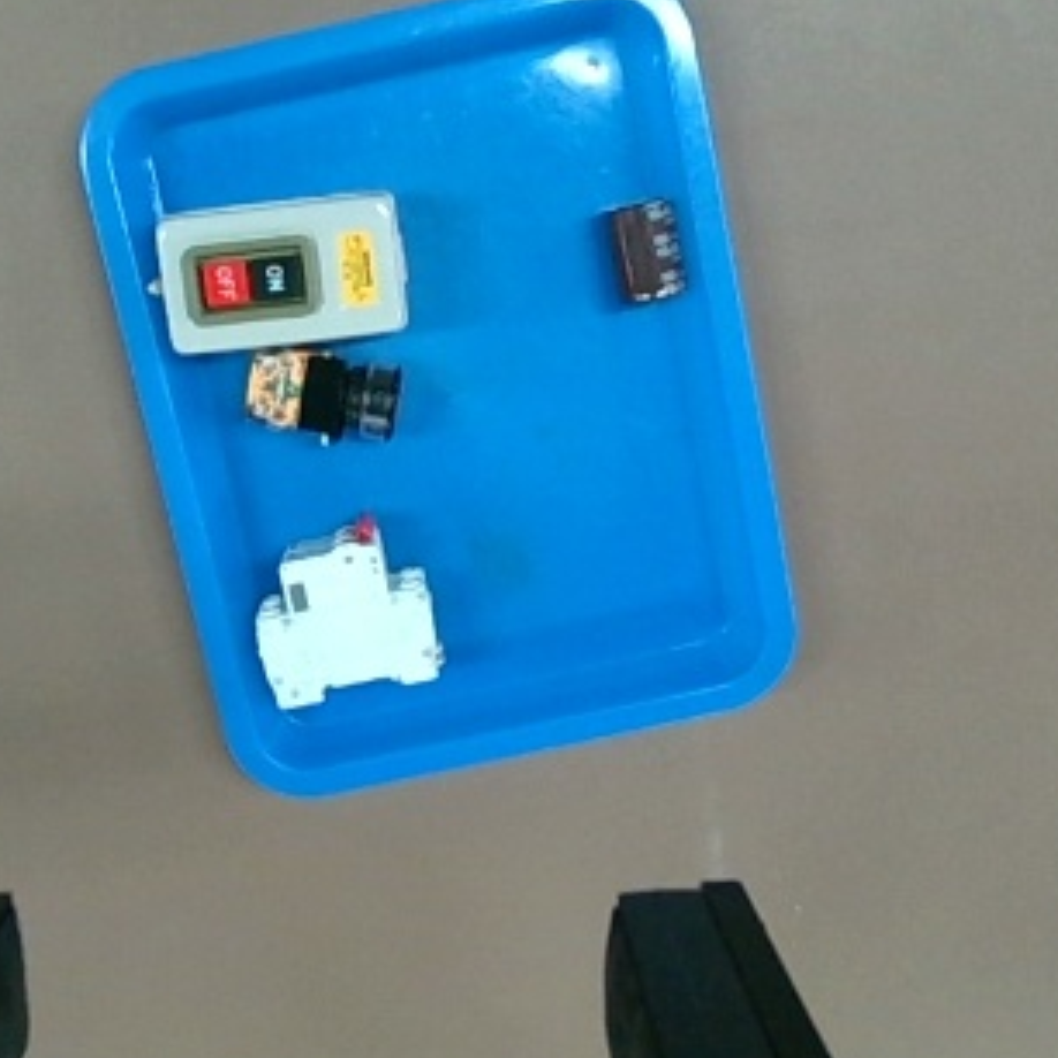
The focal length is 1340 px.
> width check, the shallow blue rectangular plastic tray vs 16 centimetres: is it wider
yes
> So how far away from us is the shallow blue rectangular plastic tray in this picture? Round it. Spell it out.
sixty-two centimetres
